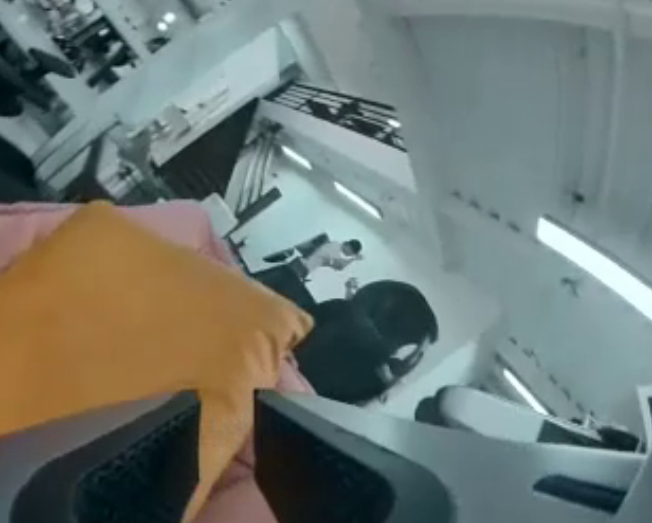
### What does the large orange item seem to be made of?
Fabric

### Which is the far one, the point near (60, 346) or the point at (147, 259)?
point at (147, 259)

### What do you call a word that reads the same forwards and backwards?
A palindrome

### Tell me the depth offset from the point at (216, 331) to the point at (449, 149). Use feet. Just the number.
9.1

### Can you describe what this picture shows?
A tilted view from a gripper with dark fingers holding or touching orange fabric, with pink material beside it and a bright indoor workspace with people in the background.

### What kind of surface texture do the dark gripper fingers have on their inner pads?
Rough and bumpy

